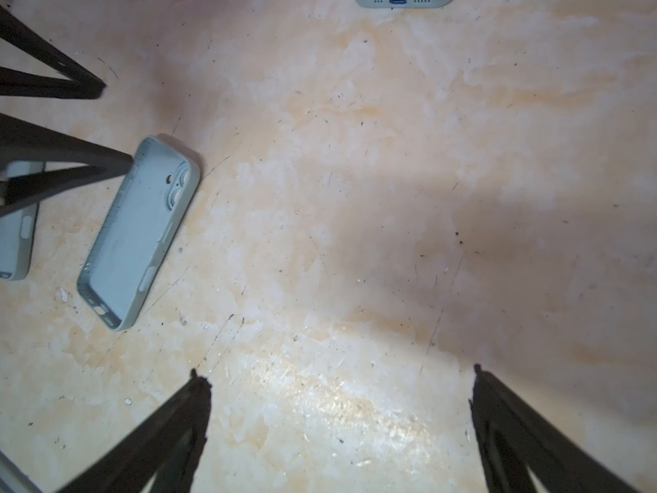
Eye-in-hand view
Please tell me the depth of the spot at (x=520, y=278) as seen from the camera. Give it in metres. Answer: 0.145
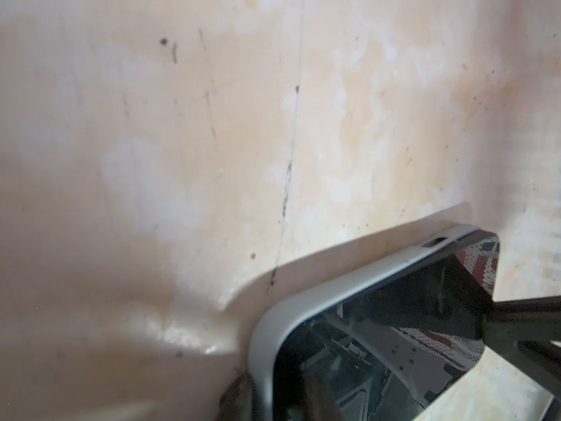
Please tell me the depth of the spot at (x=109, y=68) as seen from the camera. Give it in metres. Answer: 0.063
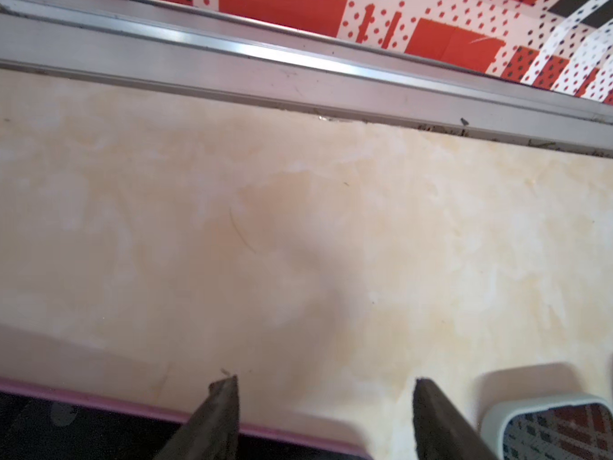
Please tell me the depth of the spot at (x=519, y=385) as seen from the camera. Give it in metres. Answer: 0.140
